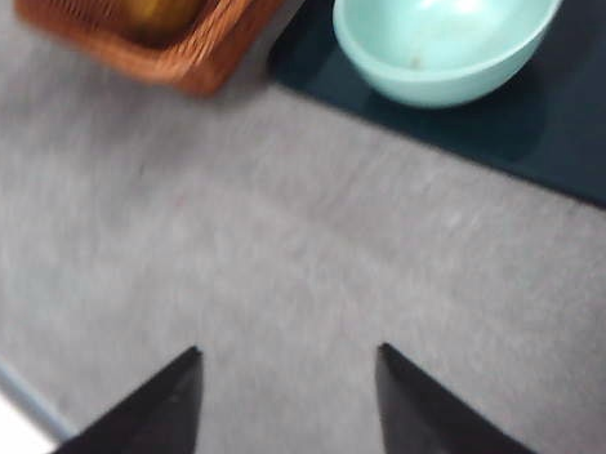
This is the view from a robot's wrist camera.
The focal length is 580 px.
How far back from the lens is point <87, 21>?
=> 18.3 in
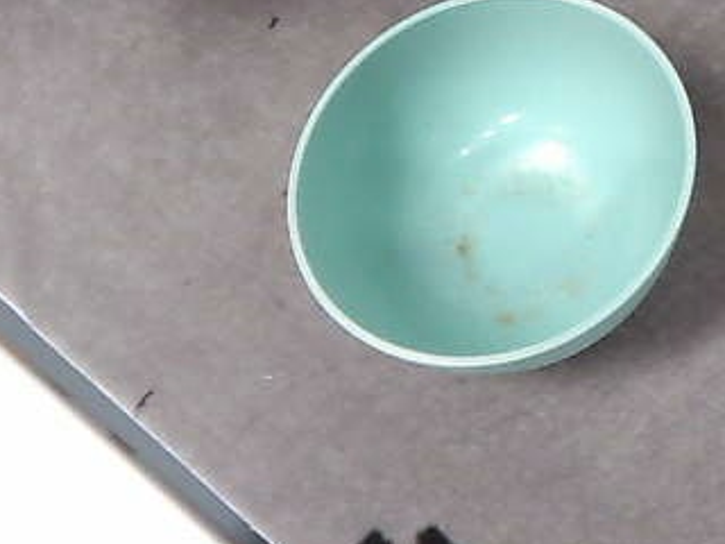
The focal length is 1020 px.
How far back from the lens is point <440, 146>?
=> 13.7 in
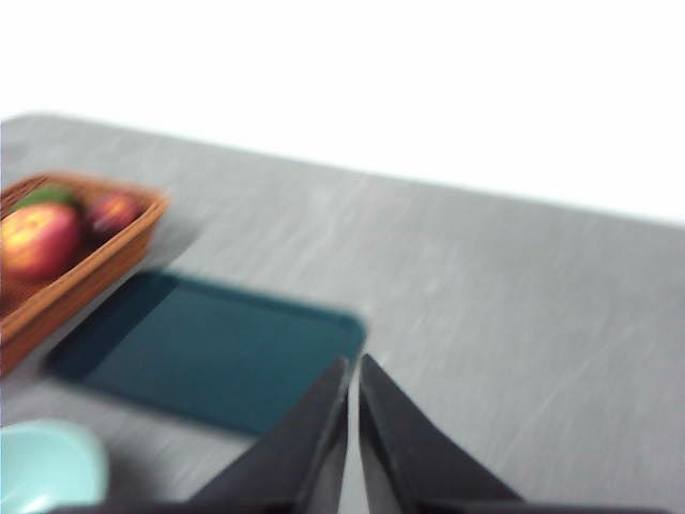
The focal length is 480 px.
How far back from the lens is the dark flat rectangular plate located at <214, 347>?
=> 18.2 in
